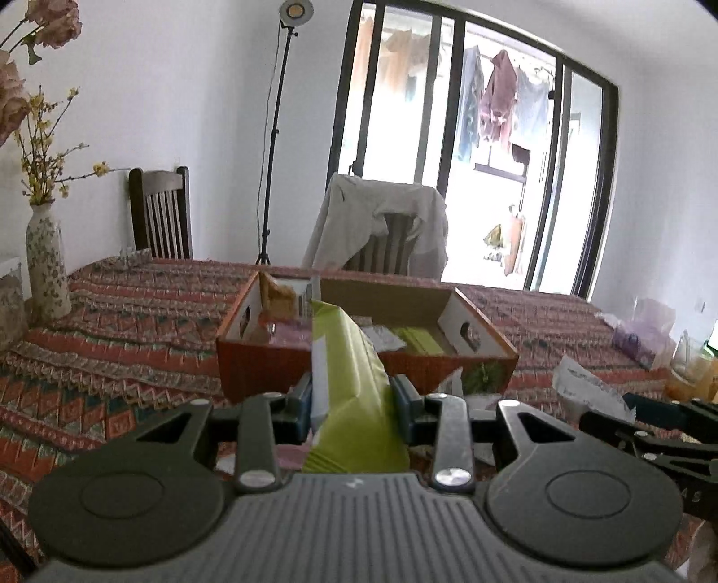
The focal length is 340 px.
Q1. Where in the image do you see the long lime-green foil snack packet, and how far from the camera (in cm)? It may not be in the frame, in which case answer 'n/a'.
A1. (350, 381), 11.9 cm

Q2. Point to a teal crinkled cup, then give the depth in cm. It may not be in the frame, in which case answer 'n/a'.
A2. n/a

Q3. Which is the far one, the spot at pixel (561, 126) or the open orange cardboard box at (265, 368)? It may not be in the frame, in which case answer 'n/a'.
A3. The spot at pixel (561, 126).

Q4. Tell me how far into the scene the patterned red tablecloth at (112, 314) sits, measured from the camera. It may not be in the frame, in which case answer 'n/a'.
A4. Approx. 44.3 cm.

